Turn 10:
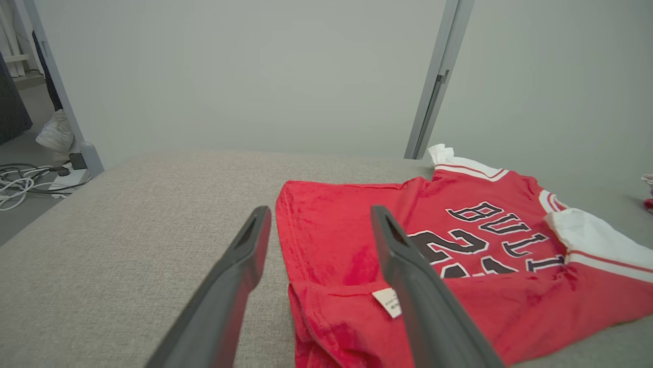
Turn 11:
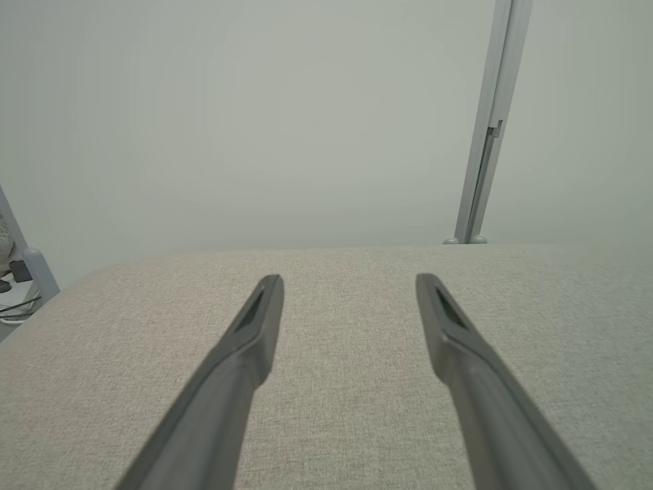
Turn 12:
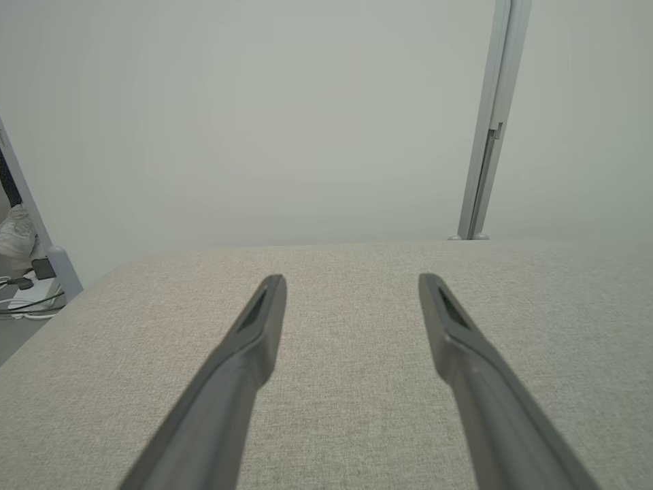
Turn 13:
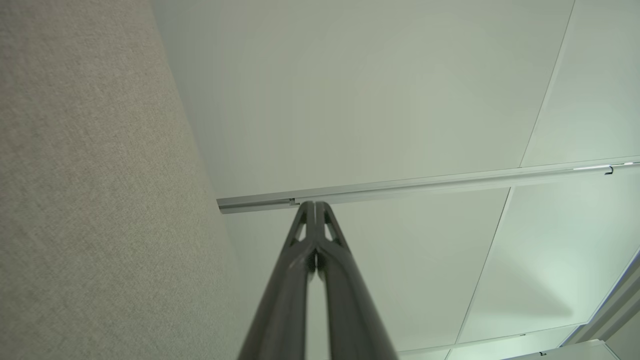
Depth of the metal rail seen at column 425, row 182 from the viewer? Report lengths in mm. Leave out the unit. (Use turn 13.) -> 824
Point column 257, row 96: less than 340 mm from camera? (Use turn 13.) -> Nope
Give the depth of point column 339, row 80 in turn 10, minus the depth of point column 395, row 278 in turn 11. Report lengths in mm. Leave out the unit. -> 290
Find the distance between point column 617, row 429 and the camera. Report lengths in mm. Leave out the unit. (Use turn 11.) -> 196
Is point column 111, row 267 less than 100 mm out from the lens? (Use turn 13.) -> Nope
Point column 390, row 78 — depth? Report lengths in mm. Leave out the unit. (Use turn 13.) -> 653
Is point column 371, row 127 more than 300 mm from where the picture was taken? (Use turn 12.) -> Yep
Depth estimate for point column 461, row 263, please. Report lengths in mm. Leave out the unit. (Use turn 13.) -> 1048
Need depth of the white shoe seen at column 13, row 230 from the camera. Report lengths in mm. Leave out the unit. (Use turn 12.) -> 1079
